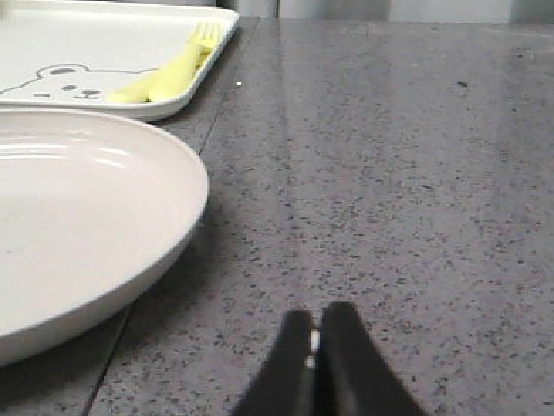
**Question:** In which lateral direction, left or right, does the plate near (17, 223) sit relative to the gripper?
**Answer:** left

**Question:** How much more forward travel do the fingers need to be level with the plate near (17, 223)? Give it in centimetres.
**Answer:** 18.2 centimetres

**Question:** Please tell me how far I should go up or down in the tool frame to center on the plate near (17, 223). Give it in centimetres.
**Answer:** 6.0 centimetres down

